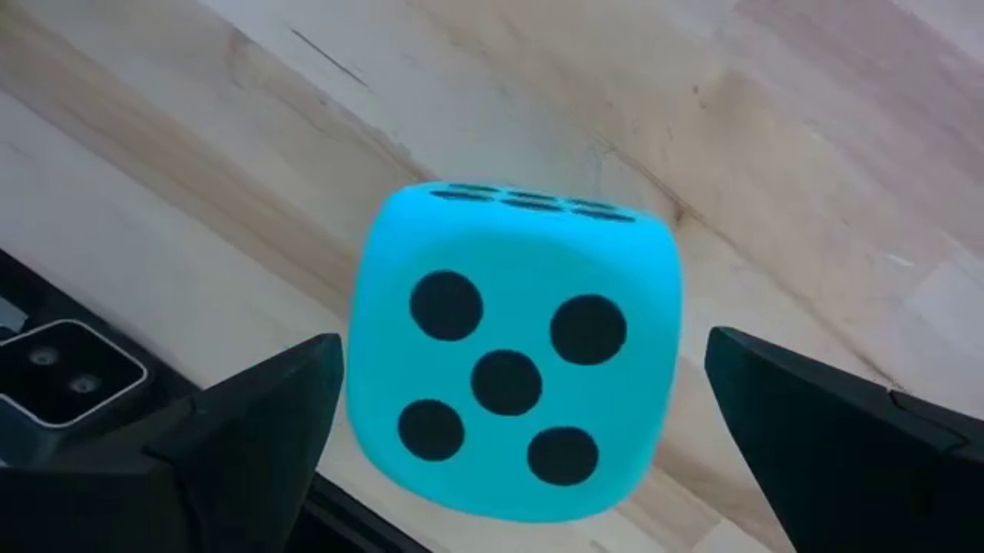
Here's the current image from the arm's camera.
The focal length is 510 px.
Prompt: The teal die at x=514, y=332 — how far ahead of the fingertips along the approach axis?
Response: 7mm

